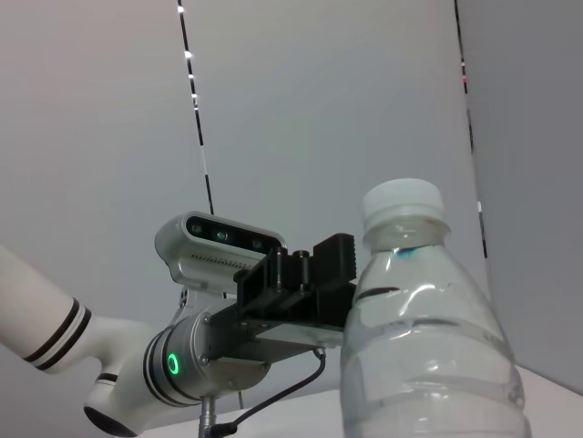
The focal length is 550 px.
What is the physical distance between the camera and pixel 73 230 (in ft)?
2.481

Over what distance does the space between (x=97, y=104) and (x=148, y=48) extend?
0.103m

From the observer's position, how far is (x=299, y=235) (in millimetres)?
805

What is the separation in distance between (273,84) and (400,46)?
19.5 cm

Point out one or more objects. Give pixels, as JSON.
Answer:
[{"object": "bottle", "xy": [425, 338]}]

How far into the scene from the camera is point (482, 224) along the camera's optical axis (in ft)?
2.766

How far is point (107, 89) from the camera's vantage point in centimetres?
75.4

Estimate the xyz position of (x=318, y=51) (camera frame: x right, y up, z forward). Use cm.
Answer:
(3.0, 24.2, 79.5)

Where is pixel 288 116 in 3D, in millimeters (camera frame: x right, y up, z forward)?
(-13, 149, 793)

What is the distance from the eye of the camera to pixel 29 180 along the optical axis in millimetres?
743

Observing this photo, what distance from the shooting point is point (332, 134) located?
31.64 inches

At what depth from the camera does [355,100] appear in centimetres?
80.6

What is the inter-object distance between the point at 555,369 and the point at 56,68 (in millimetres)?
768

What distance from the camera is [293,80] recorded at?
0.792 metres

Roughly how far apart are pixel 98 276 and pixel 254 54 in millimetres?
378
